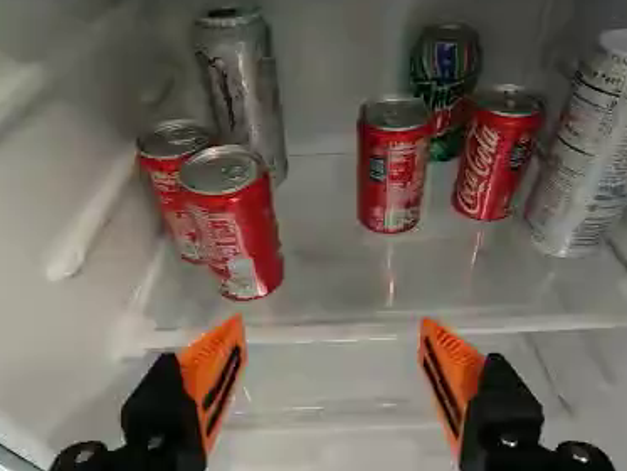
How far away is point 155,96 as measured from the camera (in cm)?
37.2

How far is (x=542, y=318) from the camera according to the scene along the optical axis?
0.931 ft

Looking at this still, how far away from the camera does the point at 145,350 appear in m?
0.291

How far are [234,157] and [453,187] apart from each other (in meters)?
0.204

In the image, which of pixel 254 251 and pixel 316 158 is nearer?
pixel 254 251

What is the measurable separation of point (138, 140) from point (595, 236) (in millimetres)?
346

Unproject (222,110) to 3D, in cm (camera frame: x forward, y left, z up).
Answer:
(35.8, 7.7, 10.7)

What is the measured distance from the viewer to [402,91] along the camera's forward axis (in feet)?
1.429

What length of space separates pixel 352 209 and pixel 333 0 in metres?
0.194

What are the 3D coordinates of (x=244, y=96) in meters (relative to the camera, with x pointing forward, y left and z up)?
(0.350, 0.057, 0.116)

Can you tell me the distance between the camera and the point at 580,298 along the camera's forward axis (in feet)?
1.002

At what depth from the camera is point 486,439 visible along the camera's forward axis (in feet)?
0.376

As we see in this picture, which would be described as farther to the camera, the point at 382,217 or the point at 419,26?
the point at 419,26

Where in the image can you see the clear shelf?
[325, 285]

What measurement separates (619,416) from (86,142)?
1.530ft

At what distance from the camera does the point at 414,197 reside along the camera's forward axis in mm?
328

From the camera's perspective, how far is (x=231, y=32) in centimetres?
32.3

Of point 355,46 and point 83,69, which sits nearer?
point 83,69
